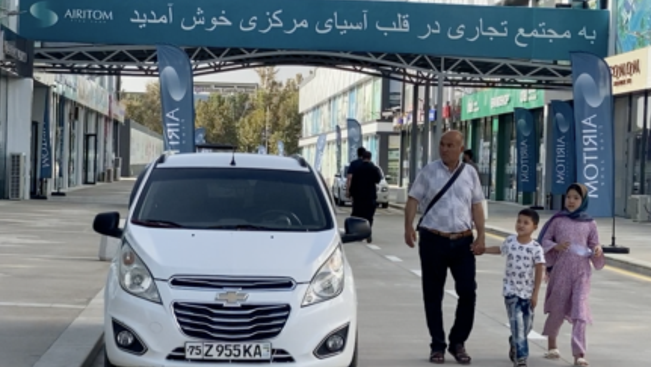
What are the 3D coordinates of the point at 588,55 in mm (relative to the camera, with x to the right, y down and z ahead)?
(5001, -2442, 23595)

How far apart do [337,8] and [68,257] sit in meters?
21.5

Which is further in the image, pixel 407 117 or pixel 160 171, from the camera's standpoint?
pixel 407 117

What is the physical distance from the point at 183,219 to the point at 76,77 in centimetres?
4576

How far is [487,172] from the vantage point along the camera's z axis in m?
55.7

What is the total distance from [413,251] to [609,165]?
409 cm

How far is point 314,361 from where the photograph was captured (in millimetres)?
7893

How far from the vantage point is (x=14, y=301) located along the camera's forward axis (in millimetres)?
12396

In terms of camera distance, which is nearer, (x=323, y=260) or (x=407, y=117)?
(x=323, y=260)

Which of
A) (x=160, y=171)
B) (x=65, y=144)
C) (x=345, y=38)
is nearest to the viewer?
(x=160, y=171)

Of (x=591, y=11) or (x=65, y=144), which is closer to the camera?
(x=591, y=11)

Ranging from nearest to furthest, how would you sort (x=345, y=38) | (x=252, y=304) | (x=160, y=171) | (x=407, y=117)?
(x=252, y=304) < (x=160, y=171) < (x=345, y=38) < (x=407, y=117)

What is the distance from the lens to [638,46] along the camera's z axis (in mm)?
37208

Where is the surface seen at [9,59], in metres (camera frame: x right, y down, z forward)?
(-9.04, -3.55, 35.39)

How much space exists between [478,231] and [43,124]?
35765 millimetres

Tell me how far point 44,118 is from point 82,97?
1248 cm

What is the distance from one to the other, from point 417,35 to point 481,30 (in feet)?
6.67

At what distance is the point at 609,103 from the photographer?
2323cm

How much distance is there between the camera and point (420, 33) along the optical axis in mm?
38859

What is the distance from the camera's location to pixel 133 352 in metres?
7.83

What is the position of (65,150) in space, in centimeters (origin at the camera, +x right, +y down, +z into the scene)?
(-1084, -139, 5154)

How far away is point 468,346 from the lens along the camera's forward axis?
10.9 meters

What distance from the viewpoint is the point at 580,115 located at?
2325 centimetres
